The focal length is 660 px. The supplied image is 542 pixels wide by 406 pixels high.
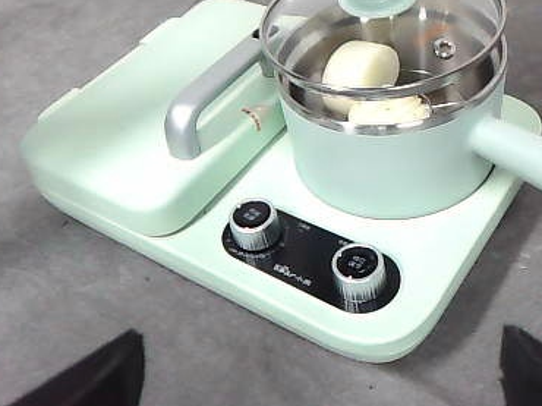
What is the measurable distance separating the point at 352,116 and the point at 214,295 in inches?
7.25

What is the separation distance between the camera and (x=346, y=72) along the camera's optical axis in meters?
0.458

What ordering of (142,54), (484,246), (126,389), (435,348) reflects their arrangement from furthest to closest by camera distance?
(142,54)
(484,246)
(435,348)
(126,389)

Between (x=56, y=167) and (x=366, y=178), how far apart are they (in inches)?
9.35

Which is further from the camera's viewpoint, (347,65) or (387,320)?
(347,65)

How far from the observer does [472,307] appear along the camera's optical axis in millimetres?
455

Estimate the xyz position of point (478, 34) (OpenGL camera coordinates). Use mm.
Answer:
(137, 112, -427)

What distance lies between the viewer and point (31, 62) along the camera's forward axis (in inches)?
31.04

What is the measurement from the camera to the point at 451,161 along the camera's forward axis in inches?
16.41

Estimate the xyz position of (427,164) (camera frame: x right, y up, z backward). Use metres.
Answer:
(0.099, 0.024, -0.414)

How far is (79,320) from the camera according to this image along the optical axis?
51.2 centimetres

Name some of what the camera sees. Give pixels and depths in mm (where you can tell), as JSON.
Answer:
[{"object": "steamer", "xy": [387, 170], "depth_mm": 419}, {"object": "lid", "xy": [440, 2]}]

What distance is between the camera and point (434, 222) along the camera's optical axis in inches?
17.46

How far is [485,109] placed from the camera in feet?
1.326

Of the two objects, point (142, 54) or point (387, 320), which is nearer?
point (387, 320)

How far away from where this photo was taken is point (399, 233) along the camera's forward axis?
44.2 centimetres

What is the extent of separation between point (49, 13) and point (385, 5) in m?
0.576

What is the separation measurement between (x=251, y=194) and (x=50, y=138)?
0.166 meters
